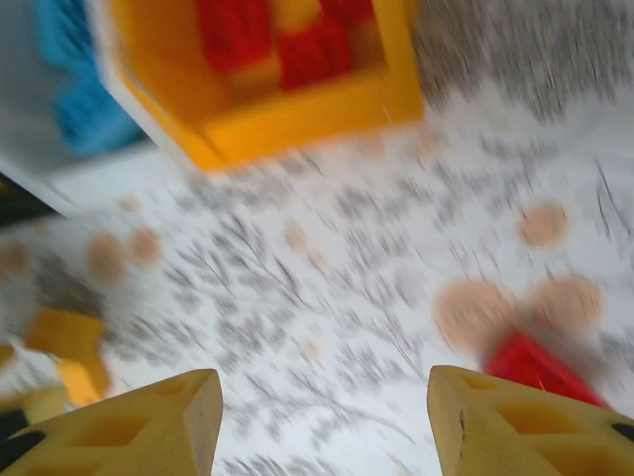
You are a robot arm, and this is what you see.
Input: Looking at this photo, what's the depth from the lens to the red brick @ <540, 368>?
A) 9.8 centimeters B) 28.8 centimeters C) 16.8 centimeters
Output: C)
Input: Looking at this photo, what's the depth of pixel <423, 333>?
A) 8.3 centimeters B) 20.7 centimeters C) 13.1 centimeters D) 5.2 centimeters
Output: B)
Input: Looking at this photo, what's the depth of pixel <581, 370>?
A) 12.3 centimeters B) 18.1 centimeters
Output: B)
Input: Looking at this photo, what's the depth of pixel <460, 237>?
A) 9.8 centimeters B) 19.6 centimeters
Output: B)
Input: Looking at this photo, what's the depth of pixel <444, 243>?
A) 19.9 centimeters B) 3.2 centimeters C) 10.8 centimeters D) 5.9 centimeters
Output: A)
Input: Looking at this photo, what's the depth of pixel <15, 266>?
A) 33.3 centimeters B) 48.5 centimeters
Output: A)
